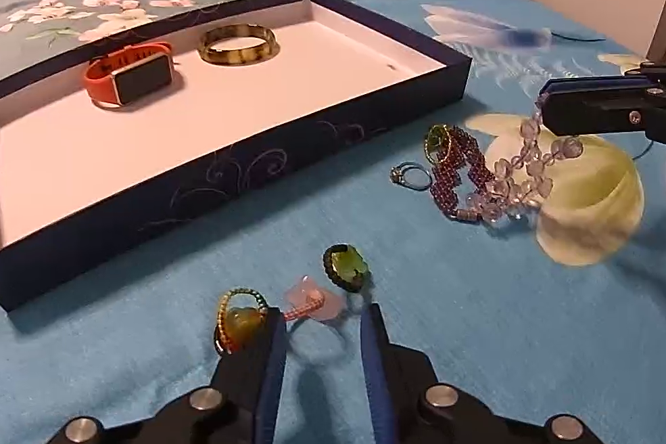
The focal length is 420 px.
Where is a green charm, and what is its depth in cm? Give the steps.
Location: (347, 265)
Edges: (330, 247), (362, 289)
Apparent size = √((362 − 330)² + (289 − 247)²) = 53 px
Actual size ≈ 2.1 cm
Depth = focal length × actual size / apparent size = 420 × 2.1 / 53 = 16.6 cm
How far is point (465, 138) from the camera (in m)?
0.23
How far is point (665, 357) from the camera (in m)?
0.13
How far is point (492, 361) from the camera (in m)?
0.14
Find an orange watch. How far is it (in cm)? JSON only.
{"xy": [128, 78], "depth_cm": 23.6}
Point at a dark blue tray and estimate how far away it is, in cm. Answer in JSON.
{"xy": [222, 169], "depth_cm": 17.5}
